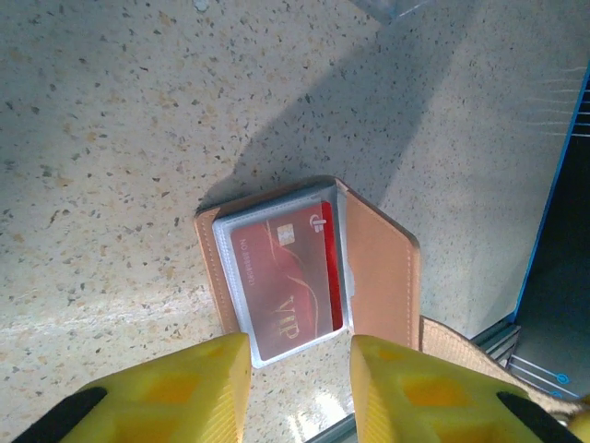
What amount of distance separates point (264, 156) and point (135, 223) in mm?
72

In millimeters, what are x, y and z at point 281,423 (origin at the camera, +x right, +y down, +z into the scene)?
(-10, 147, 259)

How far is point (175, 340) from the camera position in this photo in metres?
0.18

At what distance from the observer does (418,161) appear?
0.29 metres

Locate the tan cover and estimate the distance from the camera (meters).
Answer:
[383,268], 0.148 meters

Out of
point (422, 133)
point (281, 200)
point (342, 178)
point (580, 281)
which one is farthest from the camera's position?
point (580, 281)

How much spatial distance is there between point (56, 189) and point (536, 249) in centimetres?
74.7

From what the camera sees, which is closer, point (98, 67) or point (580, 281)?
point (98, 67)

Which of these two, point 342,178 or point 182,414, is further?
point 342,178

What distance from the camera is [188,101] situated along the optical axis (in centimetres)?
15.4

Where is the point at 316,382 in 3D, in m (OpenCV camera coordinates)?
(0.017, 0.124, 0.275)

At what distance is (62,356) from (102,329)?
0.02 meters

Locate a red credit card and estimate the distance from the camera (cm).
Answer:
(286, 286), 18.2 cm

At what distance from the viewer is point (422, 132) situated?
286 mm

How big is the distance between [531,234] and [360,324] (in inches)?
21.11

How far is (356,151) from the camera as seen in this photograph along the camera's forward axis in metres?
0.24

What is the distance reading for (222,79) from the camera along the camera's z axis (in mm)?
162

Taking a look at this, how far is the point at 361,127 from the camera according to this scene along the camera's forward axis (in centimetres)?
23.5

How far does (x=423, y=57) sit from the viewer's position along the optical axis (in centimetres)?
26.1
